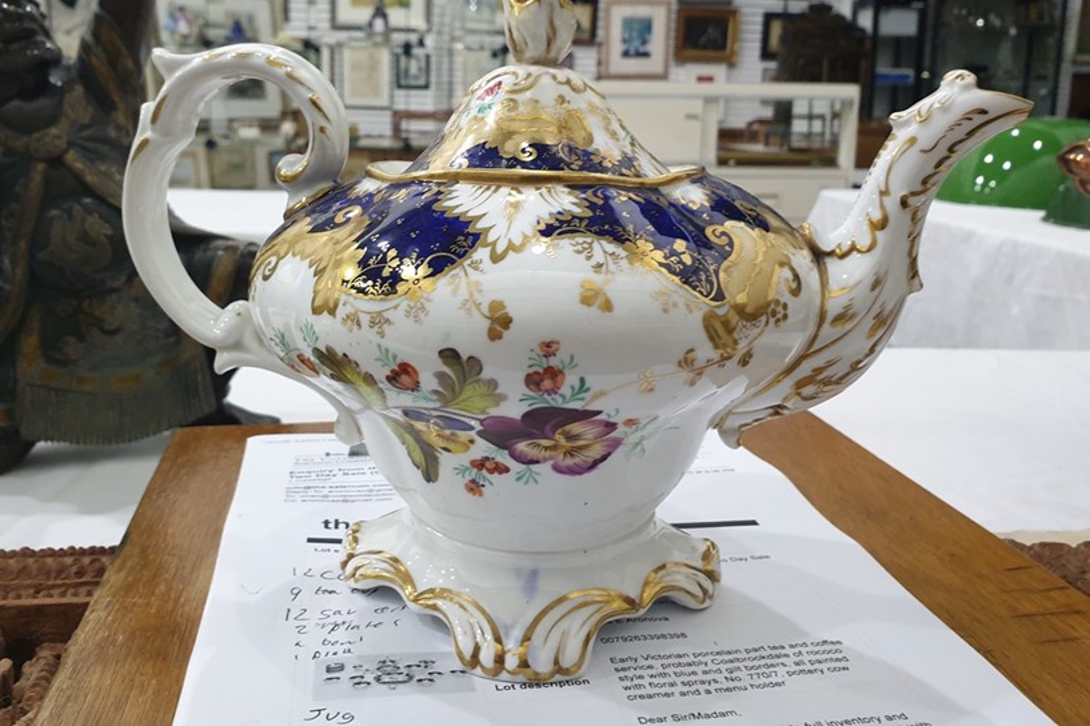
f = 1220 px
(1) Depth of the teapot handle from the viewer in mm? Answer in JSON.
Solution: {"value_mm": 383}
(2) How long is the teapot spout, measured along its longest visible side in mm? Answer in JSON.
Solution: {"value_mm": 125}
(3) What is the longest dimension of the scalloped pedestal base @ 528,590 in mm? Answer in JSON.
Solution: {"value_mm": 113}
